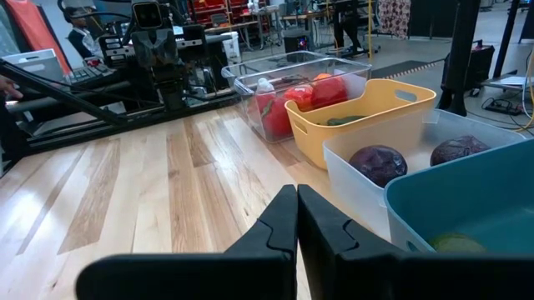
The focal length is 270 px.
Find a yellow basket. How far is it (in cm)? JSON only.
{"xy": [379, 104], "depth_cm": 49.0}
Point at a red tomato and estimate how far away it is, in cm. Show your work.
Position in the image: (275, 119)
Edges: (272, 101), (279, 139)
Apparent size = √((279 - 272)² + (139 - 101)²) = 39 px
Physical size ≈ 7.2 cm
Depth = focal length · physical size / apparent size = 270 · 7.2 / 39 = 49.8 cm
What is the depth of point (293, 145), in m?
0.483
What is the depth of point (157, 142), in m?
0.585
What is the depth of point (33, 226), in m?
0.377
